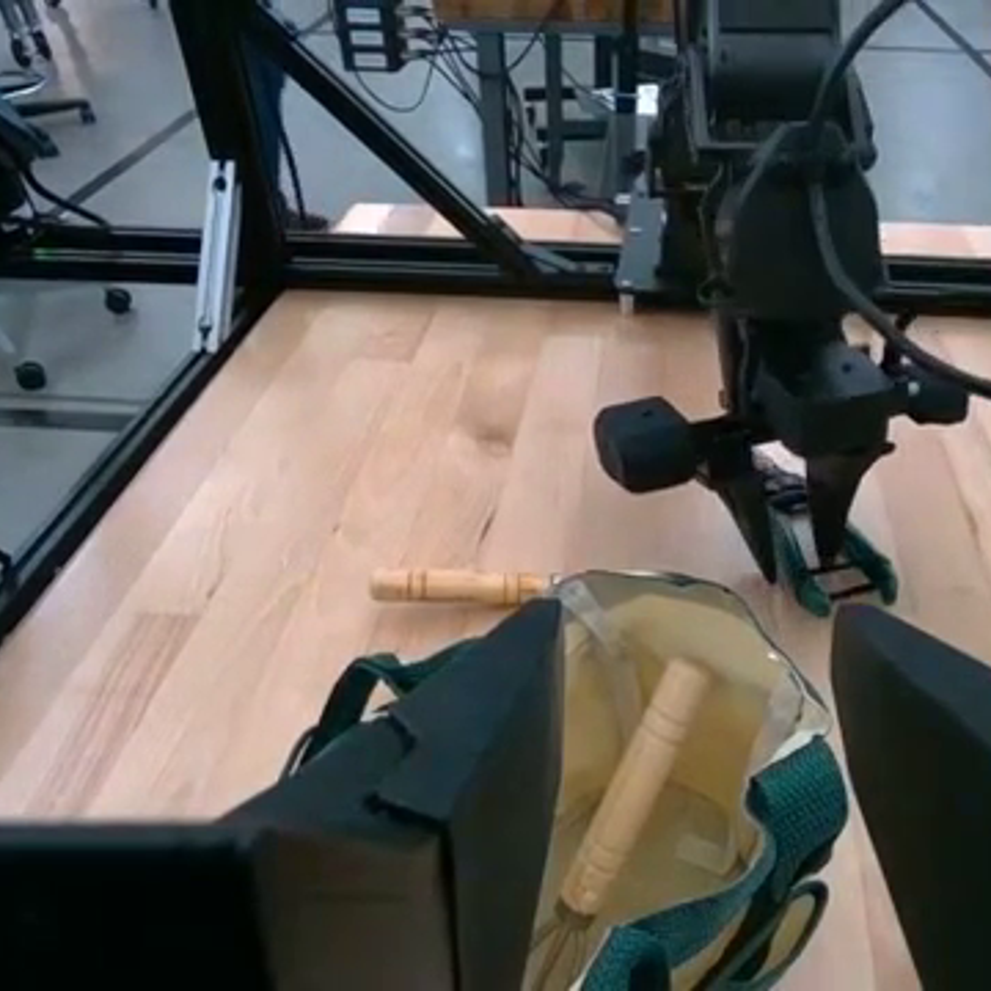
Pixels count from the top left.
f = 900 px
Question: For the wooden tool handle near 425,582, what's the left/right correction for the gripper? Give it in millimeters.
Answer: left: 116 mm

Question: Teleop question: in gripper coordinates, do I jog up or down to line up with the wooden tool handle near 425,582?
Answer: down

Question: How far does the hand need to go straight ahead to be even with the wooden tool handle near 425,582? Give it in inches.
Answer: ~13 in

